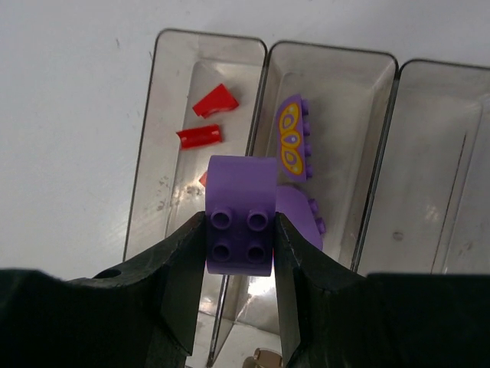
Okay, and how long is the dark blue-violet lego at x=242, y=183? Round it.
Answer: 2 inches
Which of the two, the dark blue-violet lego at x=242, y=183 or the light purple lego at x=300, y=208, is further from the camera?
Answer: The light purple lego
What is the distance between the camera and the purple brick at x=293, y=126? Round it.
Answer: 9 inches
